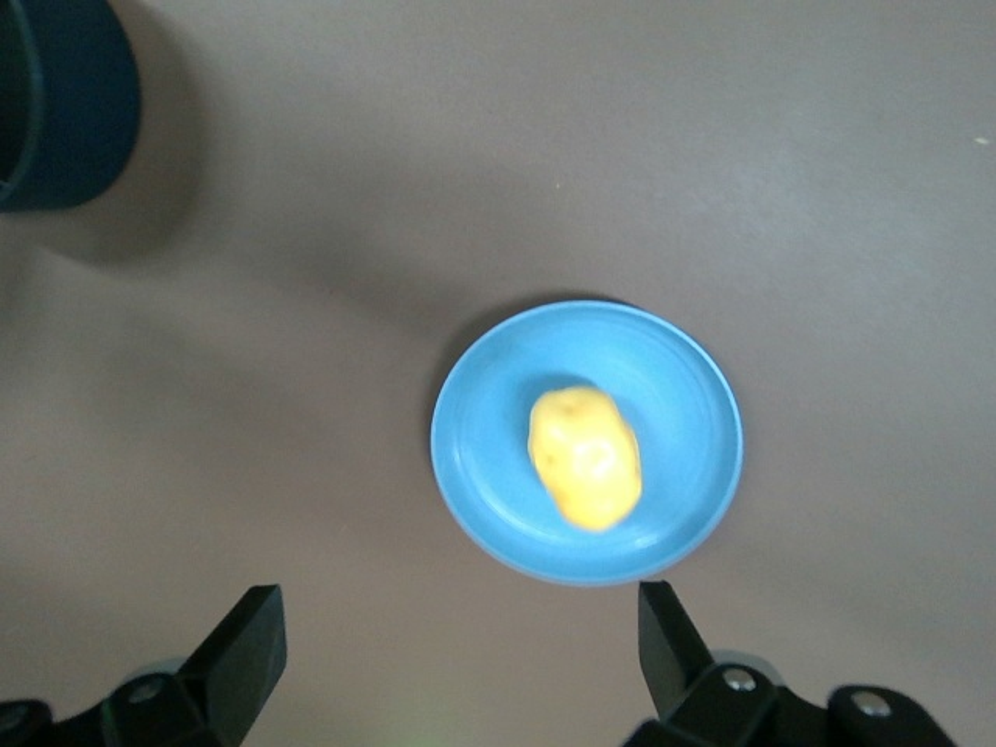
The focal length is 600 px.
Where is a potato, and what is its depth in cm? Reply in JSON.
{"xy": [584, 456], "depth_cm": 35.1}
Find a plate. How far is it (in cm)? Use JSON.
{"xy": [484, 467], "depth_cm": 41.0}
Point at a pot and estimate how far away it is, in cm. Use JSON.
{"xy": [55, 101], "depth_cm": 30.6}
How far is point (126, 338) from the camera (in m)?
0.42
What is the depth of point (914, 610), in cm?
41.2
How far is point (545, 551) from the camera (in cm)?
41.9
